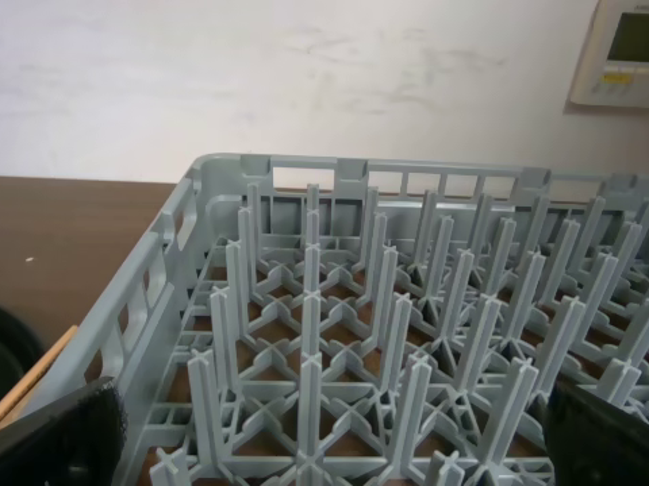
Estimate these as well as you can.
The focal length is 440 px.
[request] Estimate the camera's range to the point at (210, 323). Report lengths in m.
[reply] It's 0.356 m away.
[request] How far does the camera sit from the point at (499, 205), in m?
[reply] Close to 0.459 m.
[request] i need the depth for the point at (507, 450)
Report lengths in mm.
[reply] It's about 262 mm away.
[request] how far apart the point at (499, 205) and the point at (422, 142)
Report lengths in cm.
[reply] Around 17.4 cm.
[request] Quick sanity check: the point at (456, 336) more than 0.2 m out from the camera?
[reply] yes
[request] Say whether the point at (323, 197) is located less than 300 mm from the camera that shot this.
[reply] no
